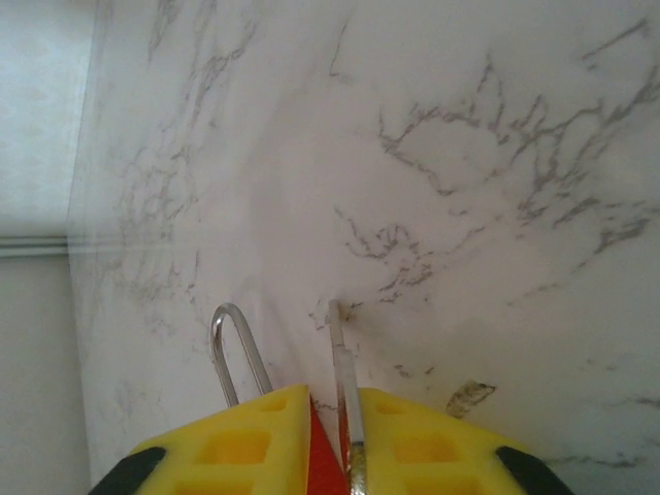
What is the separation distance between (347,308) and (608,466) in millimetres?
62

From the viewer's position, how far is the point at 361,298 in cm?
10.3

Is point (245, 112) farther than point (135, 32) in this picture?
No

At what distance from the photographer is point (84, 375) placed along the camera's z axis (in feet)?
1.92

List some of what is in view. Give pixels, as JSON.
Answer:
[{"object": "silver key", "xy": [342, 363]}]

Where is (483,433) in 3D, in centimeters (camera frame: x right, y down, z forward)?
(2.6, 3.1, 6.9)

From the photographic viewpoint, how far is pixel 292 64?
0.12m

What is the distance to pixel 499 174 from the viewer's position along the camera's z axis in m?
0.07

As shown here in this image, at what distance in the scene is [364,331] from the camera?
0.10m

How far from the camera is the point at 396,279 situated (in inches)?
3.68

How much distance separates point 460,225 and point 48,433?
773 millimetres

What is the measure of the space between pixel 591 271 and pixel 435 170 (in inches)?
1.36

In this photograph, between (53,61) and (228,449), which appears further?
(53,61)

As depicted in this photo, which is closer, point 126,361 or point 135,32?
point 135,32

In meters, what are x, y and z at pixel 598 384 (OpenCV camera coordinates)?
(0.041, 0.020, 0.061)

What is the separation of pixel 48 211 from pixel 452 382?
2.465ft

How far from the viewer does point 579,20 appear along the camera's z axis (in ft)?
0.20

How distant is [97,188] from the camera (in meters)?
0.42
